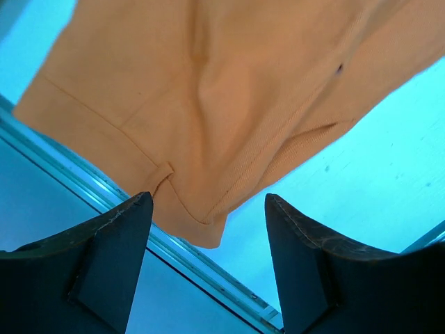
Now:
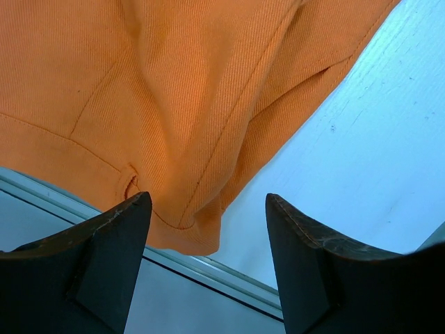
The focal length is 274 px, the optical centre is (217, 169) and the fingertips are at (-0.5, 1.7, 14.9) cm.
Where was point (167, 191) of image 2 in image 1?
[198, 191]
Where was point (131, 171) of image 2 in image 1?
[168, 168]
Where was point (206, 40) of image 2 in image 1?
[254, 82]
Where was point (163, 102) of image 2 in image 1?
[209, 121]
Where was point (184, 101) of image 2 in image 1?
[226, 125]
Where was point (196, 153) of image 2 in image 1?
[231, 168]
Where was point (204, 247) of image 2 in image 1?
[210, 241]
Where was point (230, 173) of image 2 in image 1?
[251, 189]
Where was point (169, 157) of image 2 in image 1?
[203, 165]
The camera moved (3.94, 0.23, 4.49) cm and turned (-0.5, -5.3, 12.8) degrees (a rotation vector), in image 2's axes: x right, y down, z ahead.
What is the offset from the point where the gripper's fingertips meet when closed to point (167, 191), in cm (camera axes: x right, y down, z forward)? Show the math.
Match in image 1: (198, 191)
Lens distortion: small
Without the rotation = (198, 191) rotated by (0.5, 5.3, -12.8) degrees = (228, 189)
Shift in x = 228 - 167 = 61 px
Pixels from centre = 228 - 217 = 11 px
Depth = (focal length × move right - pixels from centre × move ahead) / shift = (274 × 3.94 - 11 × 4.49) / 61 = (1079.56 - 49.39) / 61 = 1030.17 / 61 = 16.9 cm
Right of the camera = (x - centre x) × depth / focal length = (167 - 217) × 16.9 / 274 = -3.1 cm
Down from the camera = (y - centre y) × depth / focal length = (191 - 169) × 16.9 / 274 = 1.4 cm
From the fingertips = (right, down, depth) - fingertips = (-3.1, 1.4, 16.9) - (-0.5, 1.7, 14.9) = (-2.6, -0.3, 2.0) cm
Would the fingertips close on that exact spot? maybe
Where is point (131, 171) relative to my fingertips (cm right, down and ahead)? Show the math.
Match in image 1: (168, 168)
Lens distortion: small
Without the rotation = (168, 168) rotated by (0.5, 5.3, -12.8) degrees = (194, 174)
Shift in x = 194 - 131 = 63 px
Pixels from centre = 194 - 217 = -23 px
Depth = (focal length × move right - pixels from centre × move ahead) / shift = (274 × 3.94 - (-23) × 4.49) / 63 = (1079.56 - (-103.27)) / 63 = 1182.83 / 63 = 18.8 cm
Right of the camera = (x - centre x) × depth / focal length = (131 - 217) × 18.8 / 274 = -5.9 cm
Down from the camera = (y - centre y) × depth / focal length = (171 - 169) × 18.8 / 274 = 0.1 cm
From the fingertips = (right, down, depth) - fingertips = (-5.9, 0.1, 18.8) - (-0.5, 1.7, 14.9) = (-5.4, -1.6, 3.9) cm
Would the fingertips close on that exact spot? no
